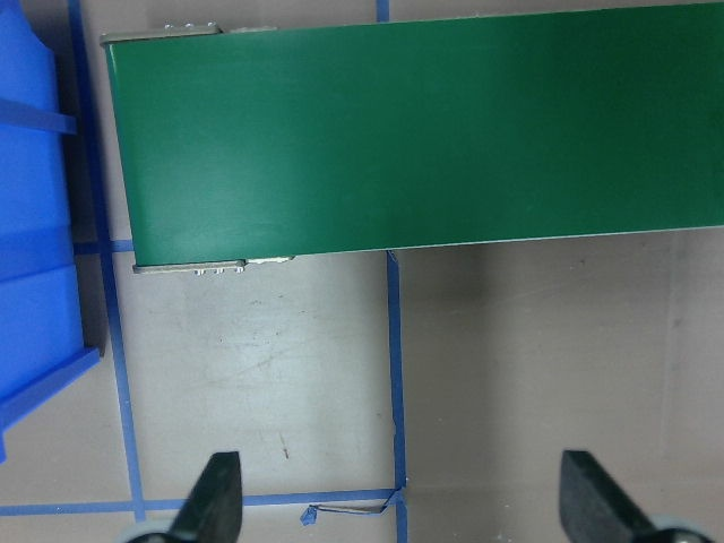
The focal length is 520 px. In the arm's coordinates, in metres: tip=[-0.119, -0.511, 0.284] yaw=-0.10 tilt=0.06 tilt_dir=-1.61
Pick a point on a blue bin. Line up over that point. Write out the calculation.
Blue bin: at (43, 355)
Spot straight below the gripper: (378, 287)
Gap right in the image ~ -0.246 m
Gap up in the image ~ -0.036 m
Image right, in the arm's axes = (cos(yaw), sin(yaw)) = (cos(-0.10), sin(-0.10)) = (0.995, -0.100)
Image up, in the arm's axes = (-sin(yaw), cos(yaw)) = (0.100, 0.995)
Move = gap right * image right + gap up * image up = -0.246 * (0.995, -0.100) + (-0.036) * (0.100, 0.995) = (-0.248, -0.011) m
Target = tip + move = (-0.119, -0.511) + (-0.248, -0.011) = (-0.367, -0.522) m
Distance to move = sqrt((-0.248)**2 + (-0.011)**2) = 0.248 m
Already lined up (within 0.02 m)? 0.248 >= 0.02, so no
